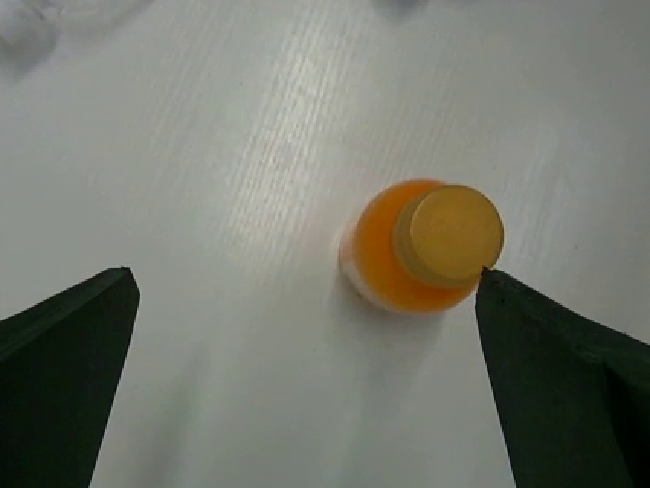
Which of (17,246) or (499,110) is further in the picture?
(499,110)

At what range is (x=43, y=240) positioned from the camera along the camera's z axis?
0.33 meters

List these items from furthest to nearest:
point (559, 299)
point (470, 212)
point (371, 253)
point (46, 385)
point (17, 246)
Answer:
point (559, 299) > point (17, 246) > point (371, 253) > point (470, 212) > point (46, 385)

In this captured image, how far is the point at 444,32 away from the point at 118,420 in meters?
0.29

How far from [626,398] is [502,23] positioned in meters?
0.33

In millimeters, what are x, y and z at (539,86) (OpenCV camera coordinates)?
(132, -97, 361)

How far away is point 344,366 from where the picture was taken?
0.33 metres

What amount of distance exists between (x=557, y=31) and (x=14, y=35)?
1.040 feet

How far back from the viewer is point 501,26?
0.36m

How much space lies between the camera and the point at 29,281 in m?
0.32

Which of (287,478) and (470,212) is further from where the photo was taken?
(287,478)

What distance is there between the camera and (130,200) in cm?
33.2

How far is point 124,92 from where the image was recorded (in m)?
0.34

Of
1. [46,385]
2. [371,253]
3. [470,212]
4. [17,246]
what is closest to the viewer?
[46,385]

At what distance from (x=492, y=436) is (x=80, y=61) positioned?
1.033 feet

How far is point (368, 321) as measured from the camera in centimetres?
33.7

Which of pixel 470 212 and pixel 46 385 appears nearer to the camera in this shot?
pixel 46 385

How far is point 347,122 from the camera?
348 mm

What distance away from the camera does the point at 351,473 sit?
12.90 inches

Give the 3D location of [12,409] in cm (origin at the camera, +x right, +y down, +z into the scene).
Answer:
(-5.0, 2.6, 9.6)

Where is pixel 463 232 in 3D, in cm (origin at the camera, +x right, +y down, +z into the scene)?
(5.3, -0.5, 22.7)

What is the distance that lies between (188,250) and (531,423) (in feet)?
0.81

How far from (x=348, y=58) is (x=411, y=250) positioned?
0.551 ft
